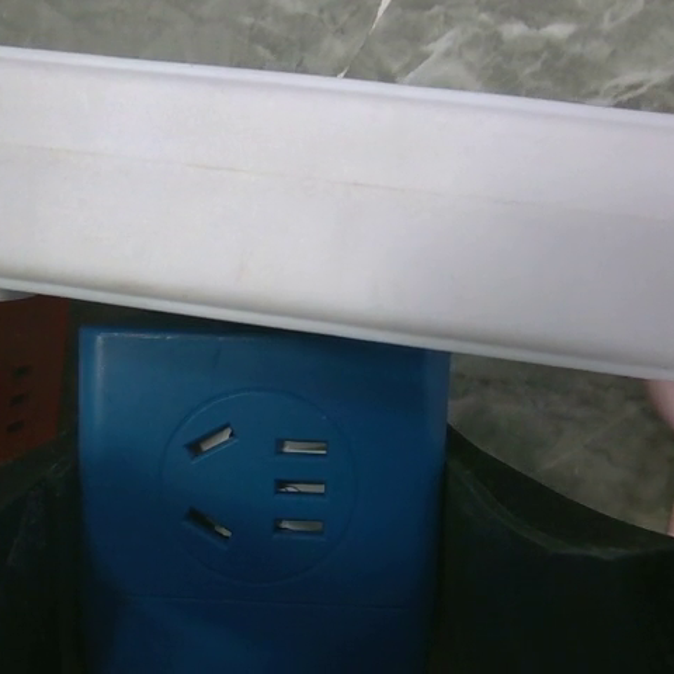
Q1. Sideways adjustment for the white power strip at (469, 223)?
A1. 28 mm right to line up with the white power strip.

